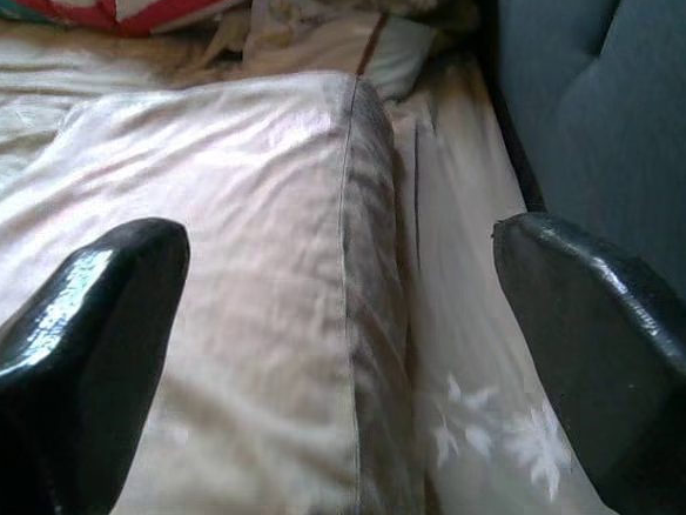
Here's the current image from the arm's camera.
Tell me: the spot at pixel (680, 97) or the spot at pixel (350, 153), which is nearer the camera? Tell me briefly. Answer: It's the spot at pixel (680, 97).
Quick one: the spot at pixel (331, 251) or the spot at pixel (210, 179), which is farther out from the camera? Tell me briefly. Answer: The farther one is the spot at pixel (210, 179).
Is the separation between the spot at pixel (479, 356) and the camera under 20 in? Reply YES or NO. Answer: YES
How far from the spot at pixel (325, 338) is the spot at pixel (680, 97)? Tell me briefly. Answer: That's roughly 9.7 in.
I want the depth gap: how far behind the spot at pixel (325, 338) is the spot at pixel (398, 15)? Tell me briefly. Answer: 17.4 in farther.
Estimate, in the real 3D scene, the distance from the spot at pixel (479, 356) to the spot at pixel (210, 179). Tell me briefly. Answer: Roughly 10.7 in.
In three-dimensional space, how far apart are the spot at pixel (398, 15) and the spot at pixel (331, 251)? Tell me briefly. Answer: Around 21.2 in.
